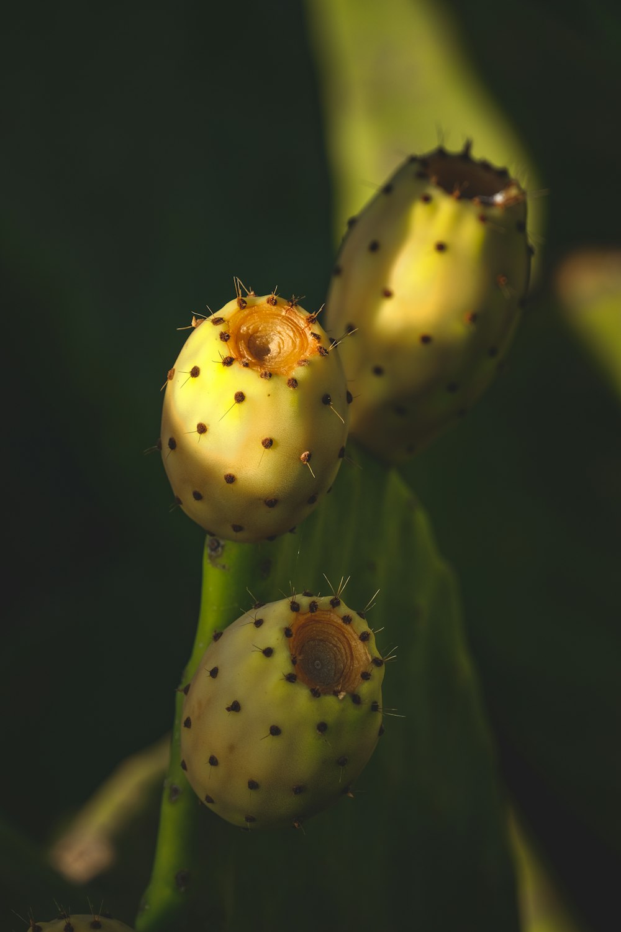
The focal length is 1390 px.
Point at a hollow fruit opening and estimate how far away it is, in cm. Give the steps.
Location: (472, 178)
Edges: (423, 160), (524, 197)
Apparent span = sqrt((524 - 423)^2 + (197 - 160)^2) = 108 px
True span ≈ 2.4 cm
Depth = focal length * true span / apparent span = 1390 * 2.4 / 108 = 30.9 cm
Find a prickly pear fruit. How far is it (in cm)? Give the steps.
Location: (428, 297)
Edges: (384, 460), (467, 143)
Apparent span = sqrt((467 - 384)^2 + (460 - 143)^2) = 328 px
True span ≈ 7.2 cm
Depth = focal length * true span / apparent span = 1390 * 7.2 / 328 = 30.5 cm
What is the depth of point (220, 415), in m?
0.25
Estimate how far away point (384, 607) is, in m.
0.33
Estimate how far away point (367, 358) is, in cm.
30.9
